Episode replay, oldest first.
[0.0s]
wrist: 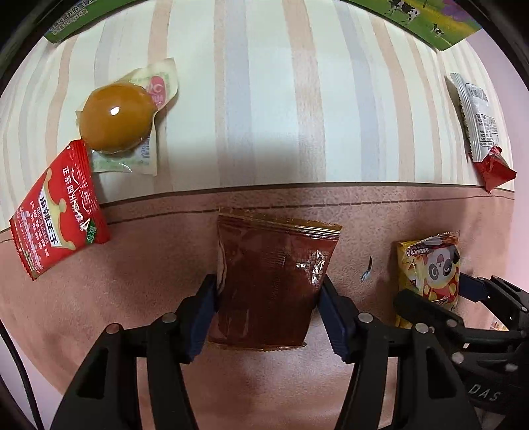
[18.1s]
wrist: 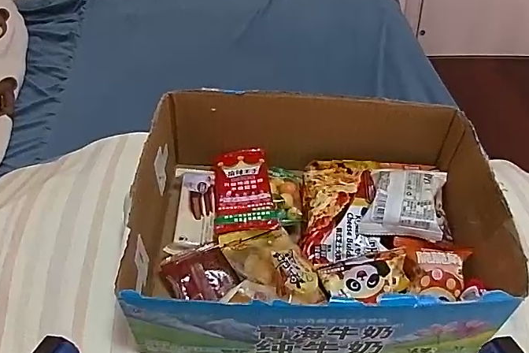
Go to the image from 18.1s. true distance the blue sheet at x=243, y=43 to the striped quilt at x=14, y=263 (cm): 107.1
